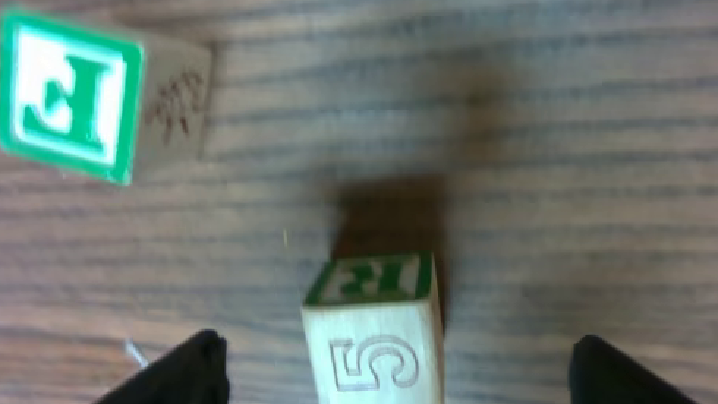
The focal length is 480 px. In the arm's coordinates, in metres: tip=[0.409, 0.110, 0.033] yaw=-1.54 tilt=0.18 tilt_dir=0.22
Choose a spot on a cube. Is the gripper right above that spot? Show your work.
Cube: at (371, 309)
Going straight down, the gripper lands at: (411, 333)
Error right in the image ≈ -0.009 m
Error up in the image ≈ 0.005 m
Image right, in the arm's axes = (cos(yaw), sin(yaw)) = (cos(-1.54), sin(-1.54)) = (0.031, -1.000)
Image up, in the arm's axes = (-sin(yaw), cos(yaw)) = (1.000, 0.031)
Move = error right × image right + error up × image up = -0.009 × (0.031, -1.000) + 0.005 × (1.000, 0.031) = (0.005, 0.009) m
Target = tip + move = (0.409, 0.110) + (0.005, 0.009) = (0.414, 0.119) m
Length of the move = √(0.005² + 0.009²) = 0.010 m
Lined up (within 0.02 m)? 0.010 < 0.02, so yes
